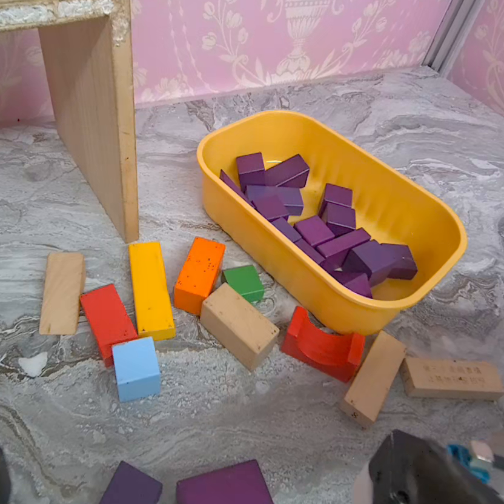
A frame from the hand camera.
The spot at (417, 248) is 0.017 metres above the table.
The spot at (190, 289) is 0.029 metres above the table.
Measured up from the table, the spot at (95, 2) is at 0.210 metres.
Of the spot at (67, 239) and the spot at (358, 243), the spot at (67, 239) is lower.
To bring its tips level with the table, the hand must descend 0.201 metres.
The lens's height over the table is 0.304 metres.
